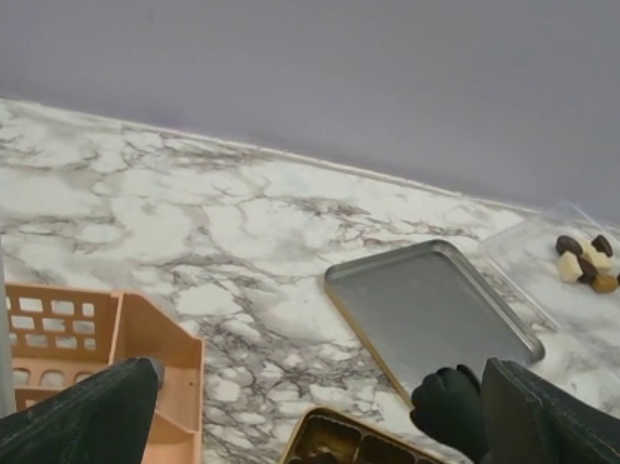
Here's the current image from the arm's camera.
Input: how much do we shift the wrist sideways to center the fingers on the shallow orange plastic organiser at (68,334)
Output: 19.8 cm to the left.
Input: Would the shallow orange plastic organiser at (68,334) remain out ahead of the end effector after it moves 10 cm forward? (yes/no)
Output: Yes.
